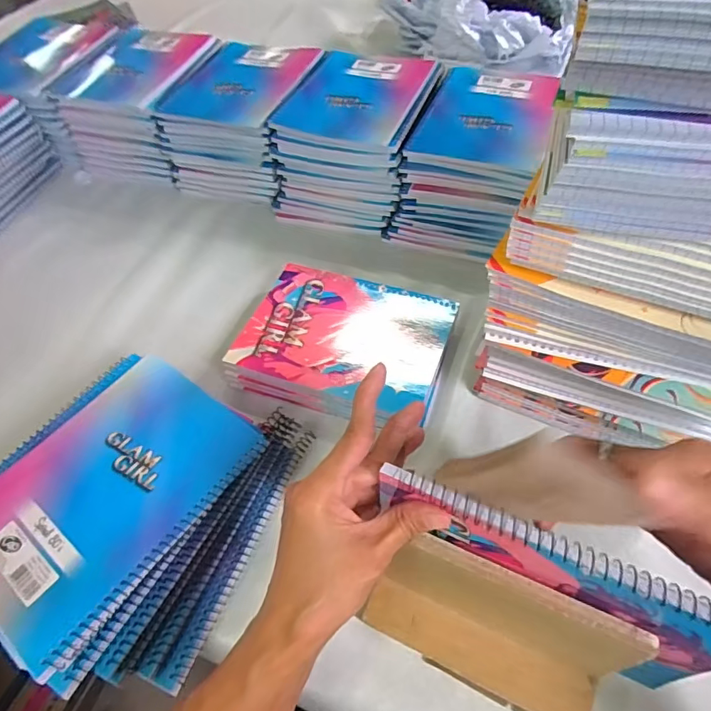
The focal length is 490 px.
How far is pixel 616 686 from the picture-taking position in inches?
12.96

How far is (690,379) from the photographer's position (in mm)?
345

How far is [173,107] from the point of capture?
2.086ft

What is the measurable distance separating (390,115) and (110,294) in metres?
0.398

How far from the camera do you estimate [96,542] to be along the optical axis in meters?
0.343

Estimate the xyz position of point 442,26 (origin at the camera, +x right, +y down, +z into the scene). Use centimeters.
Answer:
(14.1, -53.3, 79.8)

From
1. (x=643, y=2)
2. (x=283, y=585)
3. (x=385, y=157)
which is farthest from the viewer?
(x=385, y=157)

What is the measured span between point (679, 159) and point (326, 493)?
240 mm

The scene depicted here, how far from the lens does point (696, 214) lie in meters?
0.253

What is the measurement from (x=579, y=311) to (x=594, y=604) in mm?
177

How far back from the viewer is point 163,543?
34.1 cm

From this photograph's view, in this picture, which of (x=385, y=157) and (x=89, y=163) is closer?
(x=385, y=157)

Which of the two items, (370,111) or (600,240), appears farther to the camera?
(370,111)

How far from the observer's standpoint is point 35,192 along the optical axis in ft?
2.436

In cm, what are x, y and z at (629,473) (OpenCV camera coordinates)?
(10.9, 4.7, 19.6)

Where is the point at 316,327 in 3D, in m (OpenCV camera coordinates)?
(-0.040, -0.029, 0.506)

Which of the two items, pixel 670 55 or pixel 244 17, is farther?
pixel 244 17

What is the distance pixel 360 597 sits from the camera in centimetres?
25.7

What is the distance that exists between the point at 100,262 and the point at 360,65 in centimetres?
42.9

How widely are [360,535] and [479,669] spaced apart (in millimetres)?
166

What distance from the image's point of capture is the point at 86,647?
31.1 cm

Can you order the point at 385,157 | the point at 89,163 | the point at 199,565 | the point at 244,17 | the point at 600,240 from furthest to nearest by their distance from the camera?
1. the point at 244,17
2. the point at 89,163
3. the point at 385,157
4. the point at 199,565
5. the point at 600,240

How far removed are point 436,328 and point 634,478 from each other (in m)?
0.310
